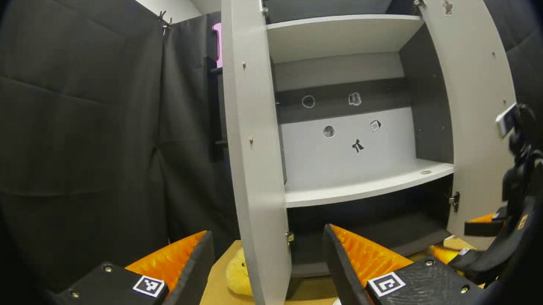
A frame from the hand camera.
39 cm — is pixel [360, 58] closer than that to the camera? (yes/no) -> no
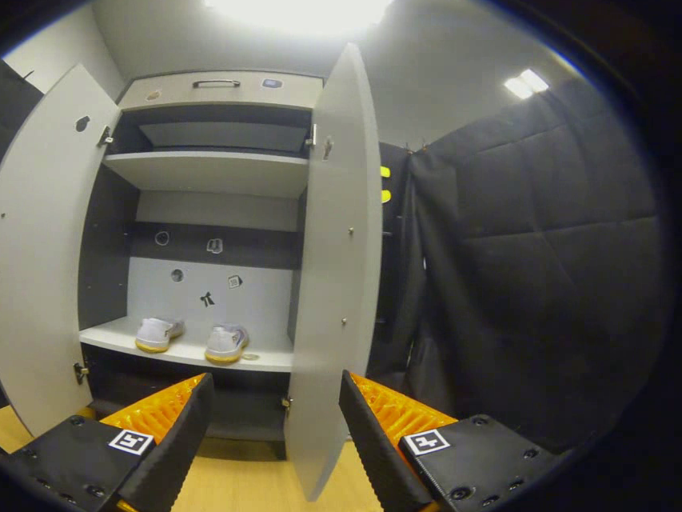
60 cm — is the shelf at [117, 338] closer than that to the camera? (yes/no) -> yes
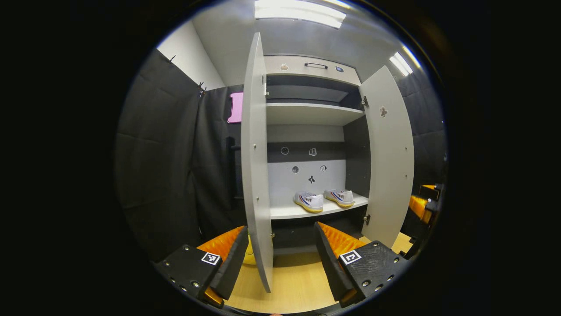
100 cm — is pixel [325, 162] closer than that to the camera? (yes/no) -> yes
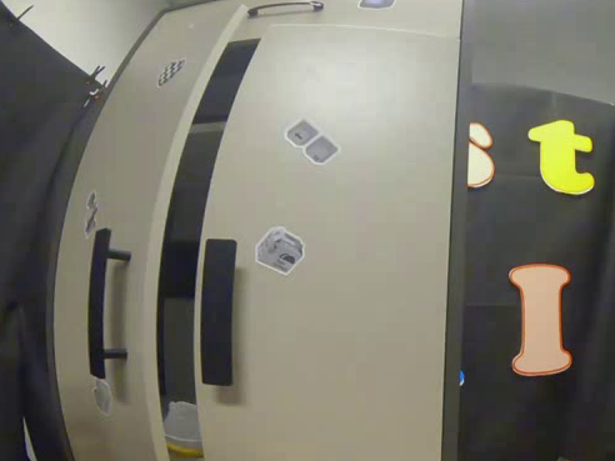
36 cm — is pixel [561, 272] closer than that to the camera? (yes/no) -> no
